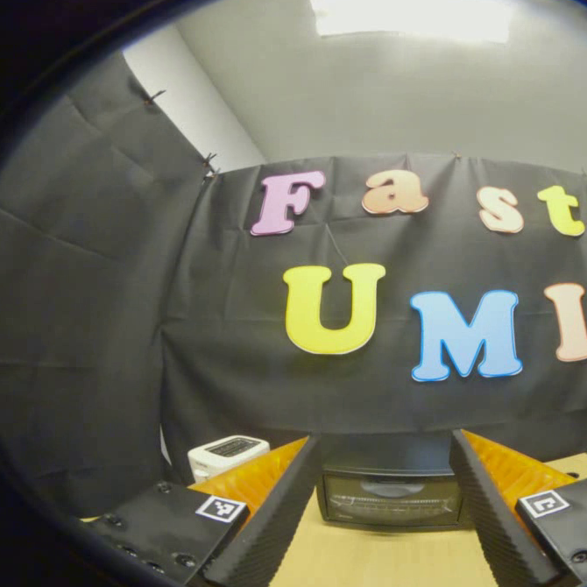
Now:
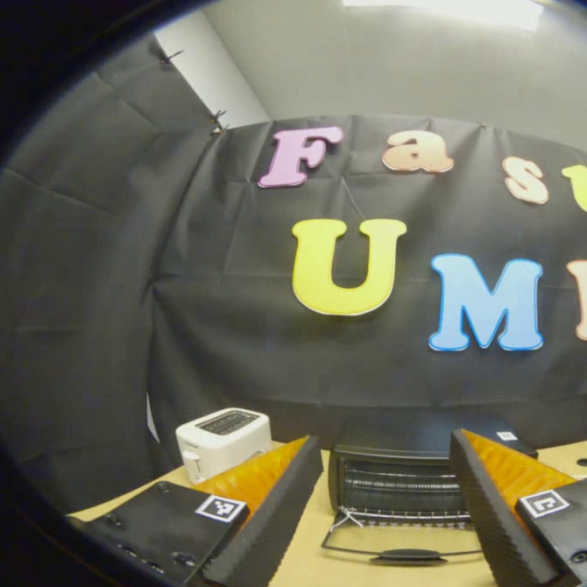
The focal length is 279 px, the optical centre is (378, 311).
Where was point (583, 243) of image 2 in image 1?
[560, 266]
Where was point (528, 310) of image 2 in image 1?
[506, 339]
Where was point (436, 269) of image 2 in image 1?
[415, 307]
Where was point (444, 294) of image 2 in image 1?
[424, 330]
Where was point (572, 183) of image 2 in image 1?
[548, 206]
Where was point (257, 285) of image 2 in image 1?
[255, 328]
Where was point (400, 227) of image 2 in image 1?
[380, 270]
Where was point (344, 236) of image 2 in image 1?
[329, 282]
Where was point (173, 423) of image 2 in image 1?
[184, 449]
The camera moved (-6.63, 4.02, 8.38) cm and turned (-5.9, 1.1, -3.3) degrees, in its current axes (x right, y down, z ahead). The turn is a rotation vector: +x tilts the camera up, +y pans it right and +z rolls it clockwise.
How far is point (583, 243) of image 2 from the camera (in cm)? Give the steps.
Same point in image 1: (560, 266)
Lens distortion: too large to triangulate
Depth by eye ≈ 80.4 cm
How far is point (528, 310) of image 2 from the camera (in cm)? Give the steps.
Same point in image 1: (506, 339)
Lens distortion: too large to triangulate
Depth by eye ≈ 77.3 cm
